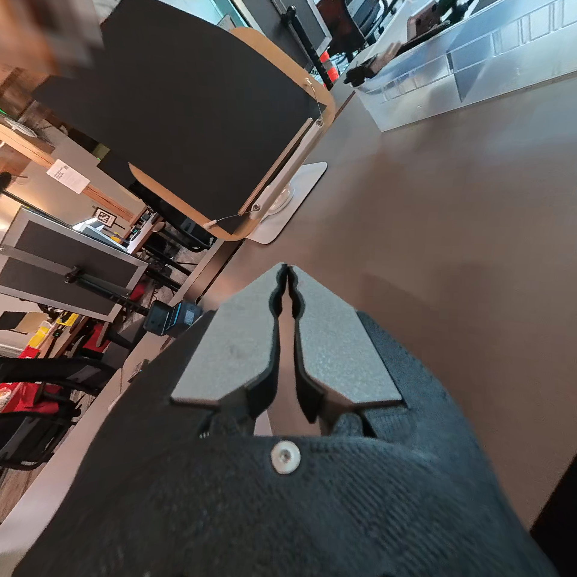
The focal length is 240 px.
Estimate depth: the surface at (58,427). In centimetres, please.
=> 187.6 cm.
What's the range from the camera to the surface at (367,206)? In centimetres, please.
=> 37.2 cm.
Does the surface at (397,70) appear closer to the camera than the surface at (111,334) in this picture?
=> Yes.
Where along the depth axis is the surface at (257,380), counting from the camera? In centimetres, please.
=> 7.0 cm.
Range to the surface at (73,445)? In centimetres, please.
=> 63.5 cm.
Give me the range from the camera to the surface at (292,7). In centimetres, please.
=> 74.4 cm.
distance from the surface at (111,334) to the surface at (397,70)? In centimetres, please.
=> 169.9 cm.
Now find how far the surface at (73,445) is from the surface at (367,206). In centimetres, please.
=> 91.0 cm.
